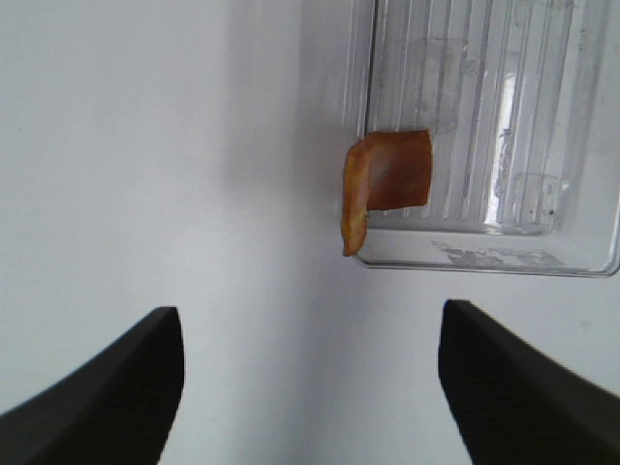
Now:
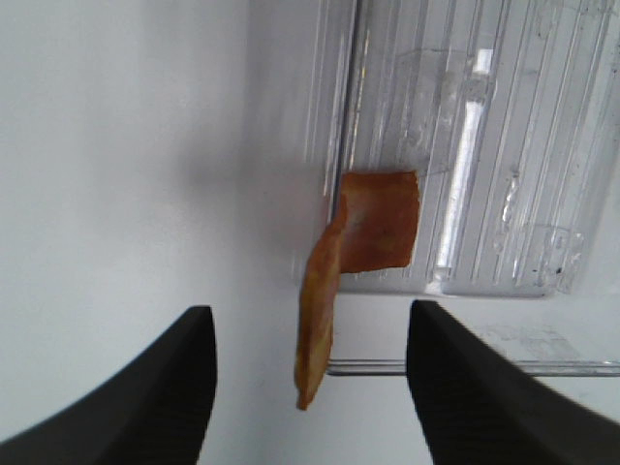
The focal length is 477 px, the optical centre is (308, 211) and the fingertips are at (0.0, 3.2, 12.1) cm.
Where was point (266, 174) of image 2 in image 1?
[314, 136]
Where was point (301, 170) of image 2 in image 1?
[340, 131]
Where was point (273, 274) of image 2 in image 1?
[319, 214]
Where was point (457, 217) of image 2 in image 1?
[463, 167]
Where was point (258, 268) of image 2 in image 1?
[308, 209]
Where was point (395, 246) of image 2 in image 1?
[415, 189]
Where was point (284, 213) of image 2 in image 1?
[327, 165]
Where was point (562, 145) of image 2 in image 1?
[544, 109]
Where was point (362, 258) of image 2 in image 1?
[389, 198]
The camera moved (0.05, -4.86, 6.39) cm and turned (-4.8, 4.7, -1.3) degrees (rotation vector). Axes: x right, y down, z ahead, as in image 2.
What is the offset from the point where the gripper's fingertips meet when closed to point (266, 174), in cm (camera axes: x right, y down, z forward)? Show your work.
Same point in image 1: (314, 136)
Lens distortion: small
Corrected for the turn = (314, 136) rotated by (4.8, -4.7, 1.3) degrees = (277, 94)
Shift in y = 94 - 174 = -80 px
Pixels from centre = 94 - 211 = -117 px
Depth = (focal length · move down - pixels from centre · move ahead) / shift = (477 · (-4.86) - (-117) · 6.39) / (-80) = (-2318.22 - (-747.63)) / (-80) = -1570.59 / (-80) = 19.6 cm
Right of the camera = (x - centre x) · depth / focal length = (266 - 308) · 19.6 / 477 = -1.7 cm
Down from the camera = (y - centre y) · depth / focal length = (174 - 211) · 19.6 / 477 = -1.5 cm
Offset = (right, down, depth) - fingertips = (-1.7, -1.5, 19.6) - (0.0, 3.2, 12.1) = (-1.7, -4.7, 7.5) cm
Between the fingers? no
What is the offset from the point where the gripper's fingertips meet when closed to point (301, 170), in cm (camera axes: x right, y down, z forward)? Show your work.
Same point in image 1: (340, 131)
Lens distortion: small
Corrected for the turn = (340, 131) rotated by (4.8, -4.7, 1.3) degrees = (303, 90)
Shift in y = 90 - 170 = -80 px
Pixels from centre = 90 - 211 = -121 px
Depth = (focal length · move down - pixels from centre · move ahead) / shift = (477 · (-4.86) - (-121) · 6.39) / (-80) = (-2318.22 - (-773.19)) / (-80) = -1545.03 / (-80) = 19.3 cm
Right of the camera = (x - centre x) · depth / focal length = (301 - 308) · 19.3 / 477 = -0.3 cm
Down from the camera = (y - centre y) · depth / focal length = (170 - 211) · 19.3 / 477 = -1.7 cm
Offset = (right, down, depth) - fingertips = (-0.3, -1.7, 19.3) - (0.0, 3.2, 12.1) = (-0.3, -4.9, 7.2) cm
Between the fingers? no
